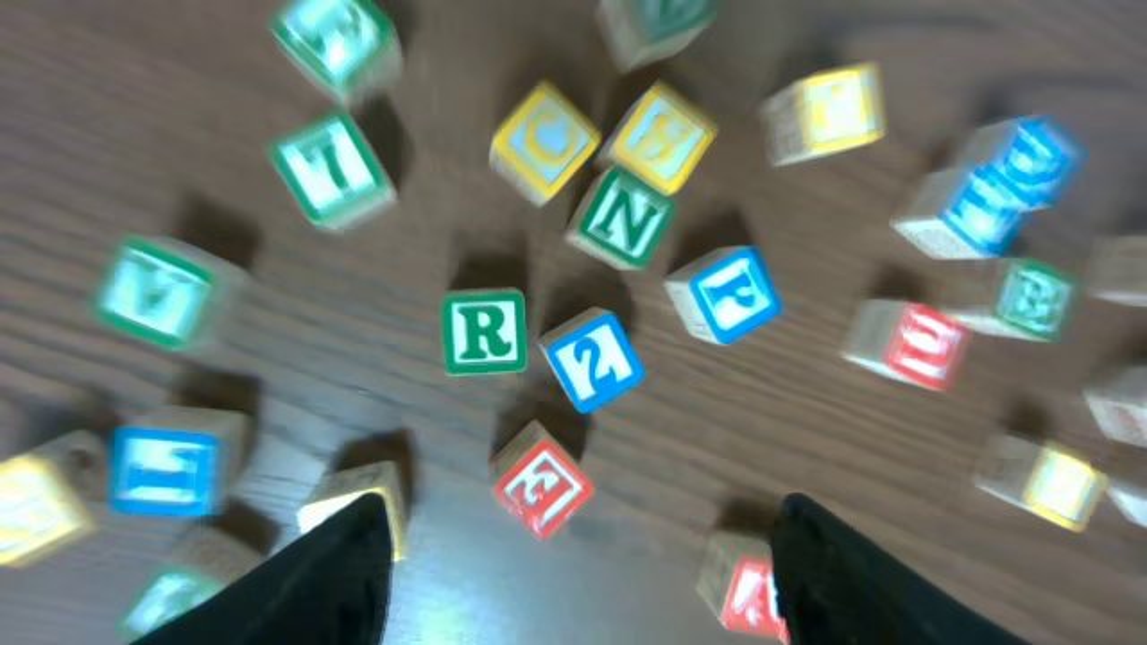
### Verify: width of the green cube near (484, 312) > 7 cm? Yes or no?
no

### What gripper opening do I need for the yellow cube near (658, 144) (centimeters)? Number only.
3.2

